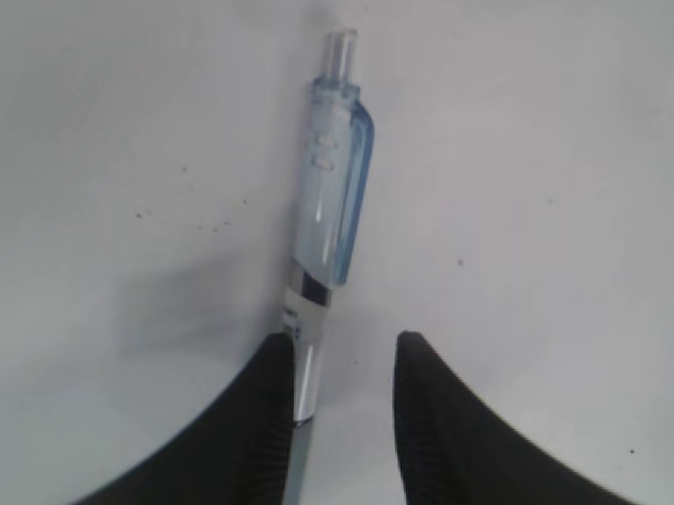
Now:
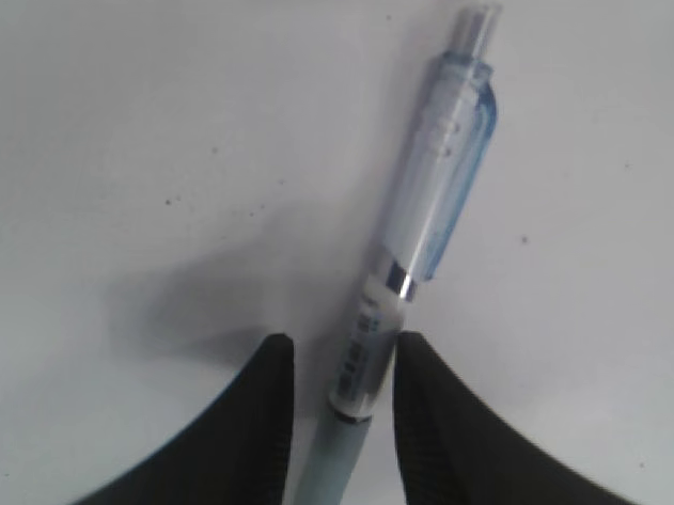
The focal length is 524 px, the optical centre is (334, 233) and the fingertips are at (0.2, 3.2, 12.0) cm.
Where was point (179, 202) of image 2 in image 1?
[149, 216]
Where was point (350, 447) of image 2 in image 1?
[297, 450]
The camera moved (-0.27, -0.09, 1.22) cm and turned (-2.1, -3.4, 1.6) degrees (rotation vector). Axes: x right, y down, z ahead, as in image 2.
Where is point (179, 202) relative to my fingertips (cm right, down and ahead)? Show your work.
In image 1: (149, 216)
Lens distortion: small
Without the rotation = (149, 216) rotated by (2.1, 3.4, -1.6) degrees = (182, 202)
Parallax in x = 182 - 179 = 3 px, too small to triangulate
Estimated depth ≈ 11.4 cm
Right of the camera = (x - centre x) * depth / focal length = (179 - 334) * 11.4 / 524 = -3.4 cm
Down from the camera = (y - centre y) * depth / focal length = (202 - 233) * 11.4 / 524 = -0.7 cm
Offset = (right, down, depth) - fingertips = (-3.4, -0.7, 11.4) - (0.2, 3.2, 12.0) = (-3.6, -3.9, -0.6) cm
Between the fingers? no
